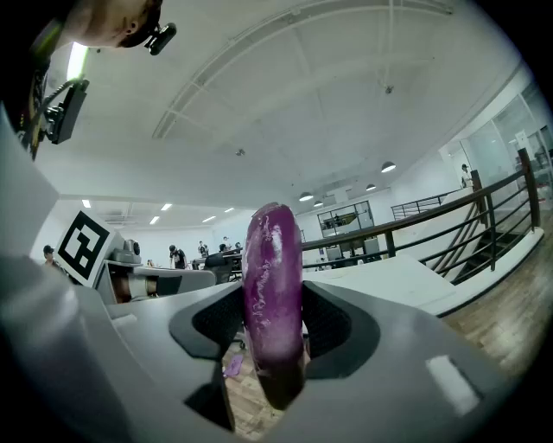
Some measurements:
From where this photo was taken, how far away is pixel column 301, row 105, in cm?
approx. 235.2 cm
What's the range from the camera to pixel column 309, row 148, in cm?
approx. 378.1 cm
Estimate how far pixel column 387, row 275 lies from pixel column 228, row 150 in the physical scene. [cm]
approx. 383.9 cm
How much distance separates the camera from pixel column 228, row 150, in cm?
approx. 309.7 cm
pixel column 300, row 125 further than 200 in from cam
no
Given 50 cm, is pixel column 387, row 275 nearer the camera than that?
no
